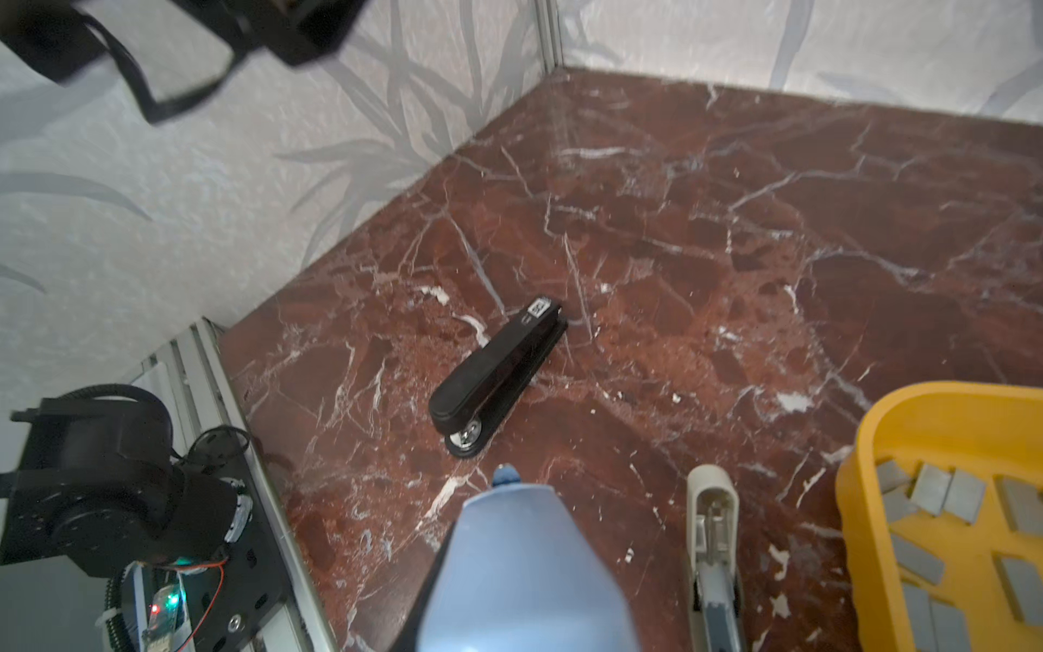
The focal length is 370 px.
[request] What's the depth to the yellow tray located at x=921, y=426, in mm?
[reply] 211
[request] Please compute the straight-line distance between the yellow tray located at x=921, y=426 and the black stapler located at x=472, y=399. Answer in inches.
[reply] 10.7
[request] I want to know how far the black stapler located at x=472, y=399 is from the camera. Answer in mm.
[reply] 277
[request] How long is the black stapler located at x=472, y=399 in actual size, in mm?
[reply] 144
